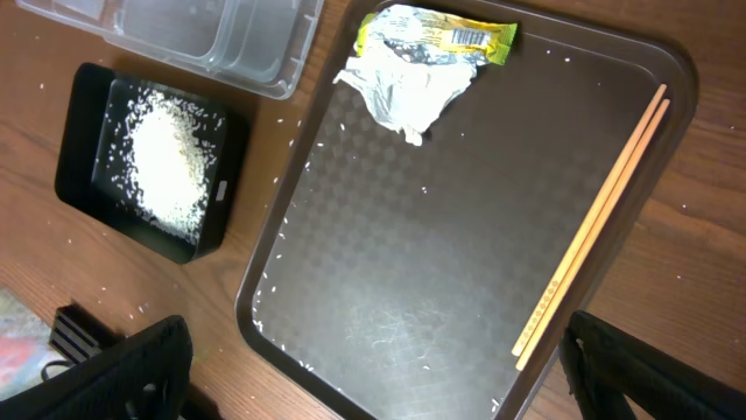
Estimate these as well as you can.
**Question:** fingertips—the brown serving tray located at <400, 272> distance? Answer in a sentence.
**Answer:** The separation between the fingertips and the brown serving tray located at <400, 272> measures 272 mm.

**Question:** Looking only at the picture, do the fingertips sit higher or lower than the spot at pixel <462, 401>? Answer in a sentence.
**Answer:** In the picture, the fingertips appear higher than the spot at pixel <462, 401>.

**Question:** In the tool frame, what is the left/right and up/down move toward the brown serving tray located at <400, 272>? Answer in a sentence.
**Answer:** In the gripper frame, pointing the fingers straight at the brown serving tray located at <400, 272> calls for a shift of 28 mm right and 136 mm down.

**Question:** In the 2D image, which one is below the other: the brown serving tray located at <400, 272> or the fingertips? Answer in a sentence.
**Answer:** In the 2D image, the fingertips are below the brown serving tray located at <400, 272>.

